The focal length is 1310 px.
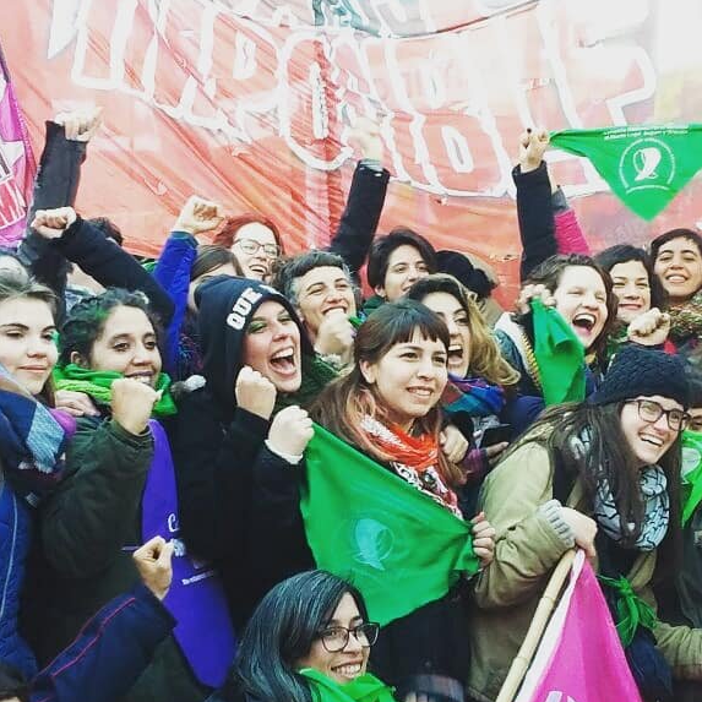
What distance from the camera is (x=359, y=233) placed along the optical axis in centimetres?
531

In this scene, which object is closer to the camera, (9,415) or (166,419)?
(9,415)

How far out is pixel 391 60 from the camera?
21.4ft

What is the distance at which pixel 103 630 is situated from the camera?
288cm

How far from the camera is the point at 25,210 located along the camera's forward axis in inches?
257

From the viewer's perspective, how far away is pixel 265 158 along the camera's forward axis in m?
6.56

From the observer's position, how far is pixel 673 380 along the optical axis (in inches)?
145

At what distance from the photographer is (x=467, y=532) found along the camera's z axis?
139 inches

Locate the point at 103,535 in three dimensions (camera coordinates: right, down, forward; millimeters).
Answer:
(-585, 437, 3051)

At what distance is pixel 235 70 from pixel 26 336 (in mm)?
3639

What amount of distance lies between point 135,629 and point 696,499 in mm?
1803

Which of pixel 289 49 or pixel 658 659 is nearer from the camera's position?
pixel 658 659

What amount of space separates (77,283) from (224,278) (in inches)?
49.4

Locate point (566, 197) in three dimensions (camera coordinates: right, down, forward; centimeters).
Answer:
(98, -69, 604)

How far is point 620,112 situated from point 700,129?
2.29 feet

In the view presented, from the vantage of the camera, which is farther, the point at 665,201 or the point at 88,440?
the point at 665,201

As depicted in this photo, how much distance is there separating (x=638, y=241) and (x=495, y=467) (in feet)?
9.12

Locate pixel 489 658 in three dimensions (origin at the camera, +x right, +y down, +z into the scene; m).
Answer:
(0.38, 0.84, 3.56)

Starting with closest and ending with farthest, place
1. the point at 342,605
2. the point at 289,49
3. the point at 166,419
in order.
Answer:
the point at 342,605 < the point at 166,419 < the point at 289,49

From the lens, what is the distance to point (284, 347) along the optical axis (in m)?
3.72

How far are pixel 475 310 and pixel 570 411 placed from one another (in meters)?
0.66

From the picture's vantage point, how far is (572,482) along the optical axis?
3.66 metres

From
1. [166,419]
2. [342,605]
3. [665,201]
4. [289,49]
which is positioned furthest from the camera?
[289,49]
